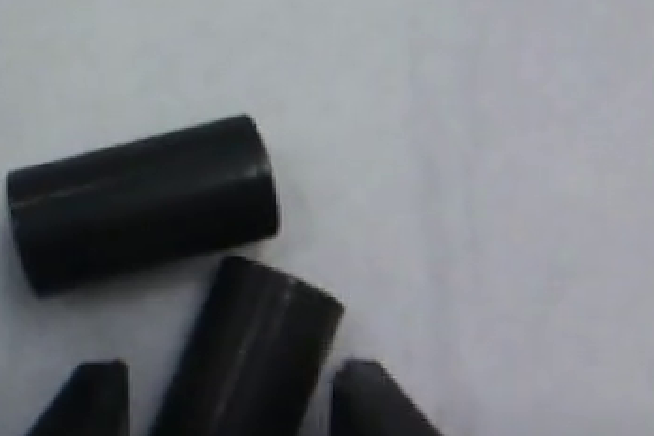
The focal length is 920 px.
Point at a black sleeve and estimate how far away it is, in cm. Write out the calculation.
Location: (235, 408)
Endpoints: (171, 383), (297, 430)
Size in the image = sqrt((297 - 171)**2 + (430 - 383)**2) = 134 px
Actual size ~ 1.8 cm
Depth = focal length * actual size / size in the image = 920 * 1.8 / 134 = 12.4 cm
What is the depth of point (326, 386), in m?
0.134
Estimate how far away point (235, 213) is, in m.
0.124
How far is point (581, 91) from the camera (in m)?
0.148
